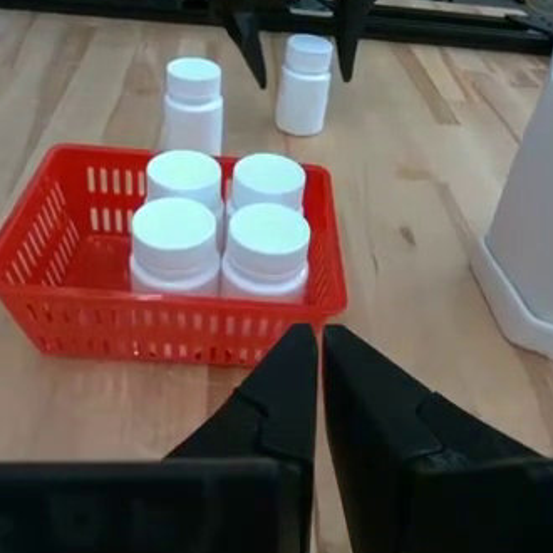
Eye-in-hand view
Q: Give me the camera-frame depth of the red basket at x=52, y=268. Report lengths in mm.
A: It's 281 mm away.
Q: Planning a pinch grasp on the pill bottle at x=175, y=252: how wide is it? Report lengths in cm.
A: I'd say 3.4 cm.
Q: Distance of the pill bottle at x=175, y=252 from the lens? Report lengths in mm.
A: Estimated at 223 mm.
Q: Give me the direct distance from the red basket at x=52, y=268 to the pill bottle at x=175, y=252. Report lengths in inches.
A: About 3.7 in apart.
